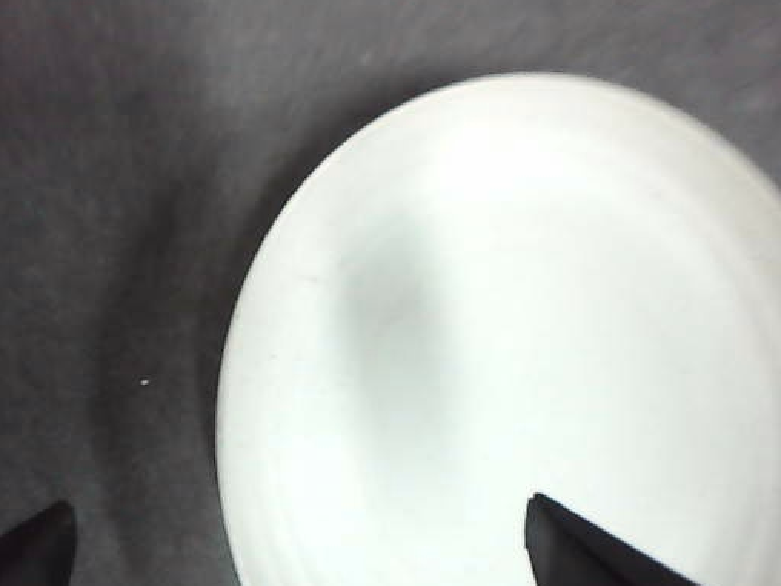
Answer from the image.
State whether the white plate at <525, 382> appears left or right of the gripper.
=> Right.
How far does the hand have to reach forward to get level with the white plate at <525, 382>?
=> 95 millimetres.
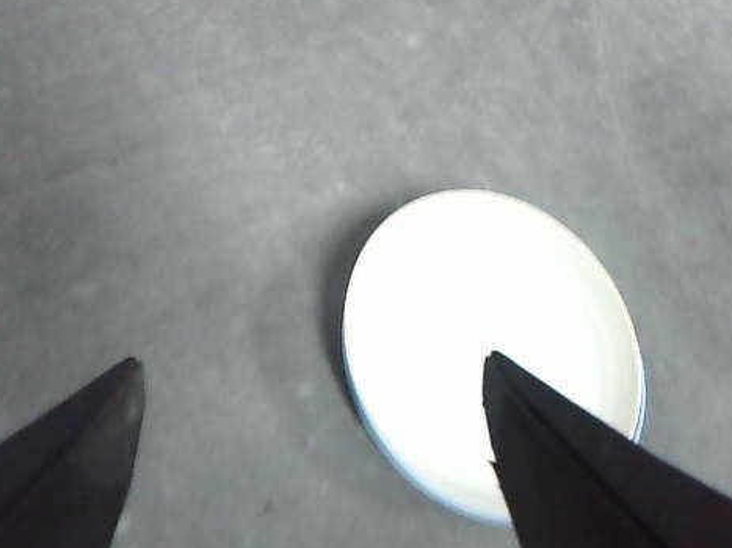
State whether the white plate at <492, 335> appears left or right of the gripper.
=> Right.
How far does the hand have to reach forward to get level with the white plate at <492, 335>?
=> 310 millimetres.
